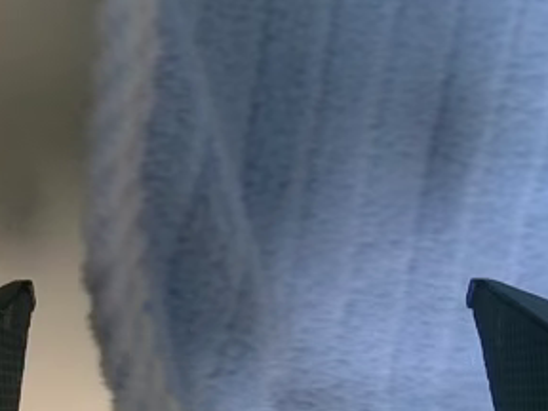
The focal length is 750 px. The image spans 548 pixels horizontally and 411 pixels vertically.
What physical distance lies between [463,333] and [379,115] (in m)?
0.06

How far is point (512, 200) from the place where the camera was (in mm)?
172

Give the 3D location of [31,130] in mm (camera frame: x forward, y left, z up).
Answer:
(136, 45, 14)

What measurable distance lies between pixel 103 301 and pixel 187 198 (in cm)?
2.5

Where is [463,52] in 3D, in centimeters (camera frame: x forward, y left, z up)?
(16.1, -3.8, 3.1)

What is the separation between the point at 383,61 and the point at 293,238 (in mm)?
40

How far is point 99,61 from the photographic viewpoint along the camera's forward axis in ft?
0.45

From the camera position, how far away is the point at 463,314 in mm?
173

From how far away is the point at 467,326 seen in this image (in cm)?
17.4

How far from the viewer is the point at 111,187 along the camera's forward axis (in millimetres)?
138

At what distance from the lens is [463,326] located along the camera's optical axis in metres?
0.17

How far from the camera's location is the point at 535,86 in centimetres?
16.8

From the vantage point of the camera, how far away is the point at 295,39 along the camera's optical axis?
14.9 centimetres

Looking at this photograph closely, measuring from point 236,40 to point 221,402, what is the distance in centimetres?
7.0

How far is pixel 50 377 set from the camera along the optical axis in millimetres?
146

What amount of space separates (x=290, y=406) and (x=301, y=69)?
69mm

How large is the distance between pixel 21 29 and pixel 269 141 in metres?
0.05

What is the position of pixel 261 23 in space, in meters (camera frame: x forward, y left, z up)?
(0.146, 0.003, 0.034)
